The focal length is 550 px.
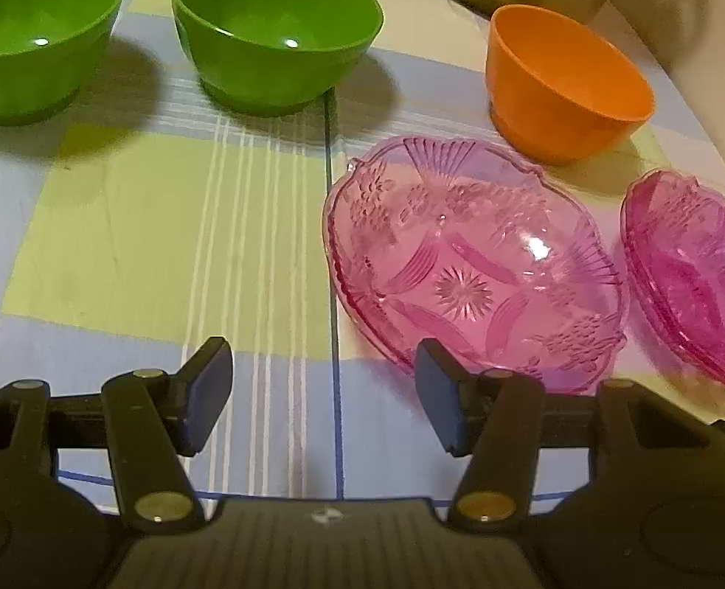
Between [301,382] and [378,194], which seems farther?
[378,194]

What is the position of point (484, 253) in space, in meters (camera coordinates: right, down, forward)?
(0.079, -0.025, 0.348)

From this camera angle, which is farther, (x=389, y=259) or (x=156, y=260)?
(x=389, y=259)

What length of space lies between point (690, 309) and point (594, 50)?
241 millimetres

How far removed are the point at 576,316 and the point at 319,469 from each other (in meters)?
0.175

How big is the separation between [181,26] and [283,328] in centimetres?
20.0

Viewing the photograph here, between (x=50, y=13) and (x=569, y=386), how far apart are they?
0.427 m

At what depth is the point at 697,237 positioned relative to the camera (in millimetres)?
393

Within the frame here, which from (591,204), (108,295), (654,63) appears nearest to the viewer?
(108,295)

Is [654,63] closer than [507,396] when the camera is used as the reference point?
No

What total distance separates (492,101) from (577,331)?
0.670 feet

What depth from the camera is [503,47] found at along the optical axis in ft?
1.160

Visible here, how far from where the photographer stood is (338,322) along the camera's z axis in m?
0.299

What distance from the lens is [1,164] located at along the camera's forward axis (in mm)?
283

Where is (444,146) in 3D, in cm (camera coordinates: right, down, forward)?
(5.3, -9.4, 34.1)

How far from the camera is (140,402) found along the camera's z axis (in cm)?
8.9

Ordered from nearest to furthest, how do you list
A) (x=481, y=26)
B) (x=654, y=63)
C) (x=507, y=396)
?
(x=507, y=396), (x=481, y=26), (x=654, y=63)

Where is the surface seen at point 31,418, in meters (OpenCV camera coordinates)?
(-0.054, 0.022, 0.078)

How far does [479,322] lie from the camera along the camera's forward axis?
31.9 centimetres

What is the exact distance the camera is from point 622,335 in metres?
0.284

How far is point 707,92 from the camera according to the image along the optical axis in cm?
55.5

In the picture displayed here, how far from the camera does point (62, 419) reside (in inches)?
3.40

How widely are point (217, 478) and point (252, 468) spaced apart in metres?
0.017
